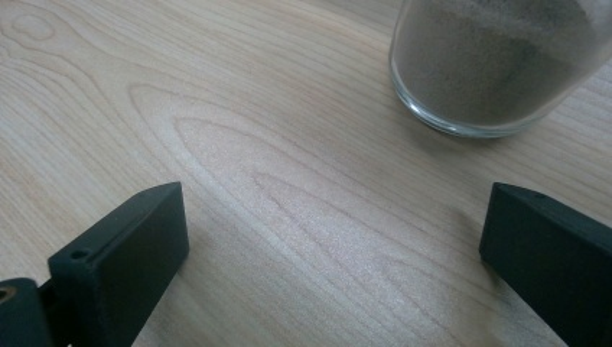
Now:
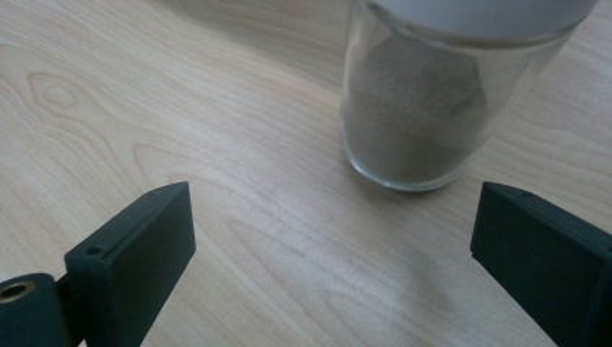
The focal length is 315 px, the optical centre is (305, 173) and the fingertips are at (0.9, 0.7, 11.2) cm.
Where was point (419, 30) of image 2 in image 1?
out of view
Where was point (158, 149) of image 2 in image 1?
[159, 89]
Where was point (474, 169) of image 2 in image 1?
[551, 119]
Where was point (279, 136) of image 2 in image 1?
[309, 76]
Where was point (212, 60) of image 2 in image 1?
out of view
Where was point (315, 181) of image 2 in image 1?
[358, 128]
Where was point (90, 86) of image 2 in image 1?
[71, 15]
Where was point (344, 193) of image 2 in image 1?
[394, 141]
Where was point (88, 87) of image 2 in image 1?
[69, 17]
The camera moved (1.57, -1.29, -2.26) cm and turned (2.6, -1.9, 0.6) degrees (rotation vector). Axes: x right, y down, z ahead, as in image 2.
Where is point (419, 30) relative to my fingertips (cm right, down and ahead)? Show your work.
Match in image 1: out of view, so can't triangulate
Depth by eye ≈ 7.2 cm
Right of the camera = (x - centre x) × depth / focal length = (419 - 305) × 7.2 / 315 = 2.6 cm
Down from the camera = (y - centre y) × depth / focal length = (30 - 173) × 7.2 / 315 = -3.3 cm
From the fingertips = (right, down, depth) - fingertips = (2.6, -3.3, 7.2) - (0.9, 0.7, 11.2) = (1.7, -4.0, -4.0) cm
Between the fingers? no
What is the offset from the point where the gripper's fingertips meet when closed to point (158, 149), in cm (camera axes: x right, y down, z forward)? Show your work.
Match in image 1: (159, 89)
Lens distortion: small
Corrected for the turn = (159, 89) rotated by (-2.6, 1.9, -0.6) degrees = (172, 107)
Shift in y = 107 - 149 = -42 px
Pixels from centre = 107 - 173 = -66 px
Depth = (focal length × move down - pixels from centre × move ahead) / shift = (315 × (-1.29) - (-66) × (-2.26)) / (-42) = (-406.35 - 149.16) / (-42) = -555.51 / (-42) = 13.2 cm
Right of the camera = (x - centre x) × depth / focal length = (158 - 305) × 13.2 / 315 = -6.2 cm
Down from the camera = (y - centre y) × depth / focal length = (149 - 173) × 13.2 / 315 = -1.0 cm
From the fingertips = (right, down, depth) - fingertips = (-6.2, -1.0, 13.2) - (0.9, 0.7, 11.2) = (-7.1, -1.7, 2.0) cm
Between the fingers? no
